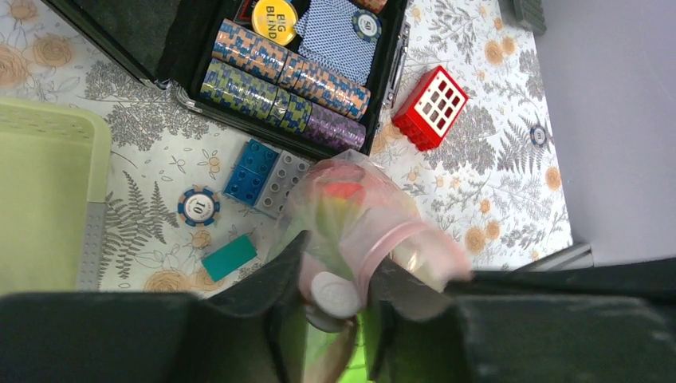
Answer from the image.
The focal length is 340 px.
If you listed the objects in the order a Hebrew reader scans a line, which comes last, the teal block seen at [235, 253] or the red block seen at [428, 113]?
[a] the teal block
[b] the red block
Answer: [a] the teal block
With the camera held level facing south, which way from centre lies the black case seen at [153, 35], west or east?
[a] west
[b] east
Answer: [b] east
Which side edge of the image does the red block seen at [428, 113] fail to be nearer to than the chip seen at [198, 201], right or left?
[a] right
[b] left
Answer: [b] left
